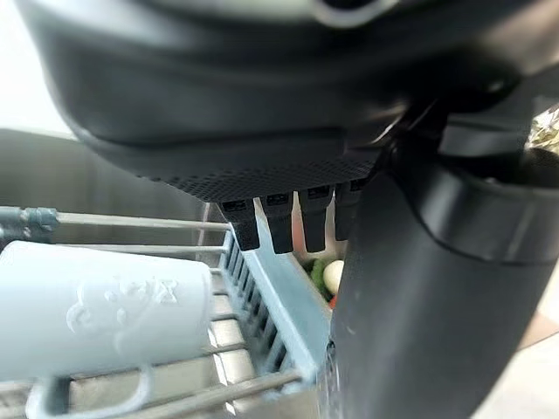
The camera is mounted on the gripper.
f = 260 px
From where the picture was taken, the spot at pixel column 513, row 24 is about 4 cm away.
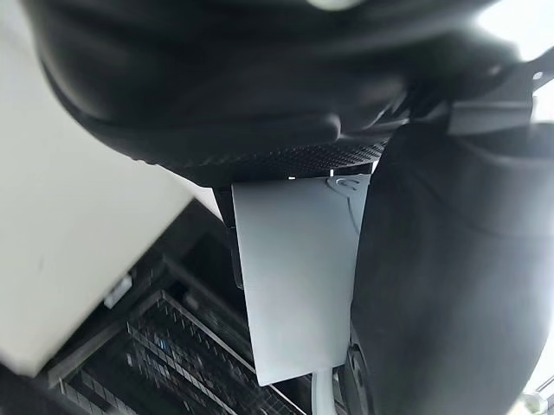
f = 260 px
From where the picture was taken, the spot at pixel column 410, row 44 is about 5 cm away.
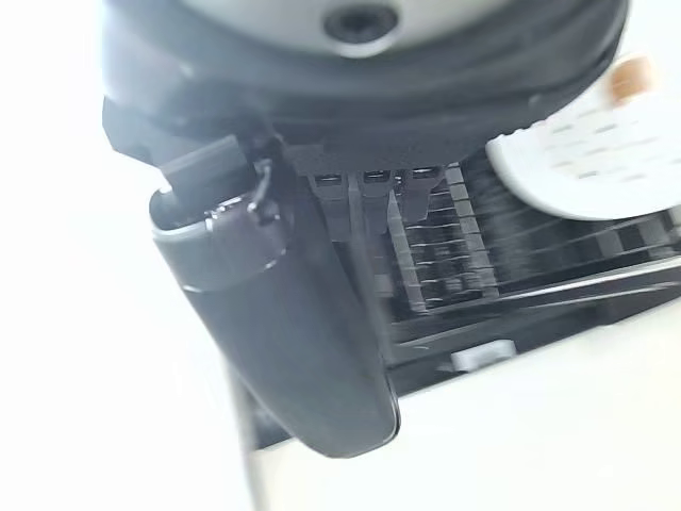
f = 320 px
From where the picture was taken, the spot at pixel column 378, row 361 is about 9 cm away.
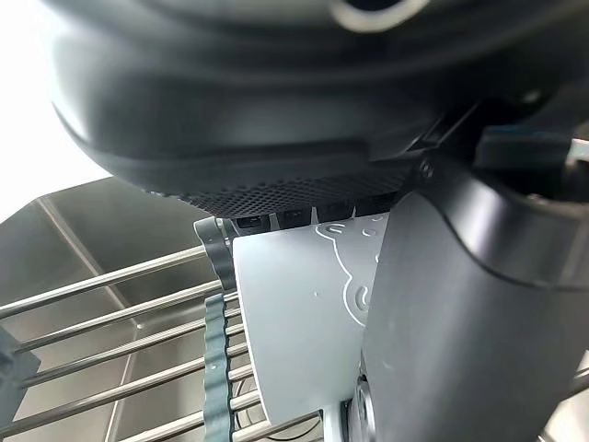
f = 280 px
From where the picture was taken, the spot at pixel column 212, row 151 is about 5 cm away.
